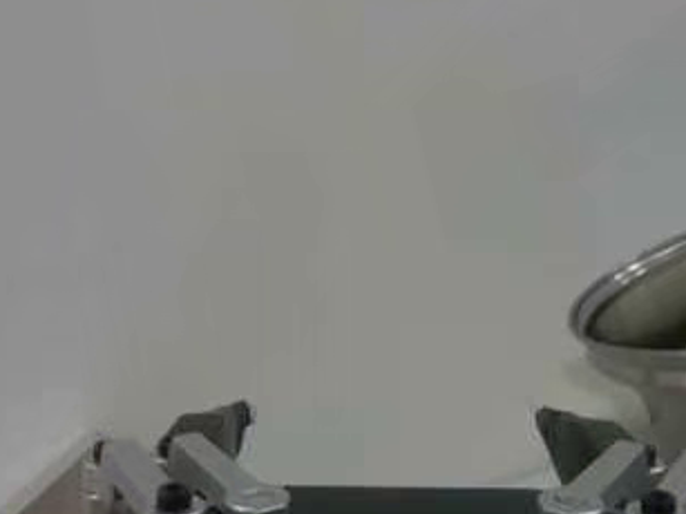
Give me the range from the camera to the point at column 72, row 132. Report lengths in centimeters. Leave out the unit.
77.1
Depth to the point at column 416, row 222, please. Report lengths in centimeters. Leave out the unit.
73.9
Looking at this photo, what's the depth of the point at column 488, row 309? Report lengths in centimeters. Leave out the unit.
73.8
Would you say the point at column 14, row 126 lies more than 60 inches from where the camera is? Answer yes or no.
No
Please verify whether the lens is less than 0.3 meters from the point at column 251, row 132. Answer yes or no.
No
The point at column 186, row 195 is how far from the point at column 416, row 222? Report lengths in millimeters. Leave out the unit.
238
